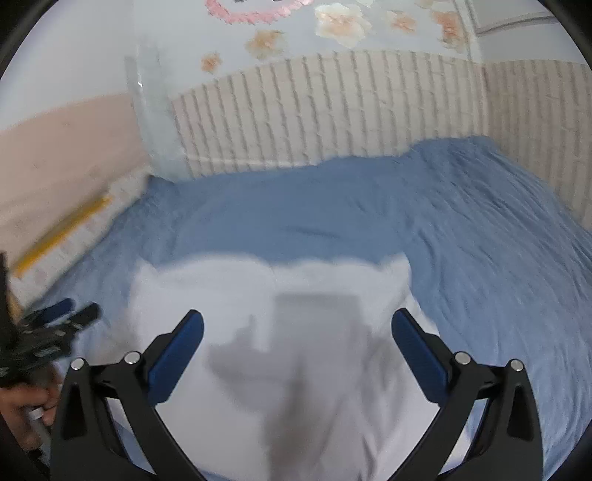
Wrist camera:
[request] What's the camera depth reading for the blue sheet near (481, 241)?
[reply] 43.3 centimeters from the camera.
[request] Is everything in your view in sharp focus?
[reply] No, the image is rather soft, and the hand and dark device at the left edge are blurry.
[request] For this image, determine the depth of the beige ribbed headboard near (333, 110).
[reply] About 102.1 centimeters from the camera.
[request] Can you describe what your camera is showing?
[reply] A white piece of fabric or clothing lies on a blue-covered bed with a ribbed beige headboard, with two black gripper fingers in front and part of a person's hand near a dark device at the left edge.
